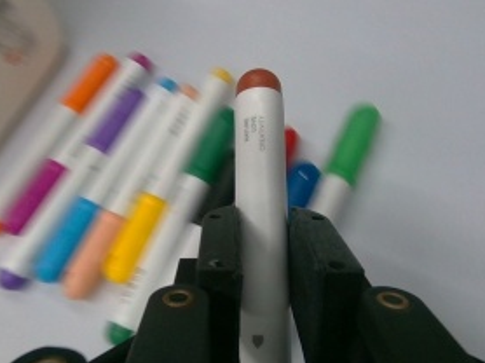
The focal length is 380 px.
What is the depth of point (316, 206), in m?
0.184
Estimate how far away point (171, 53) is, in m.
0.243
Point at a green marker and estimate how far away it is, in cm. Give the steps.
Position in the image: (339, 177)
Endpoints: (332, 154), (360, 166)
Apparent size = √((360 − 332)² + (166 − 154)²) = 30 px
Real size ≈ 1.4 cm
Distance from the camera = focal length × real size ÷ apparent size = 380 × 1.4 ÷ 30 = 17.7 cm
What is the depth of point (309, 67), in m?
0.217
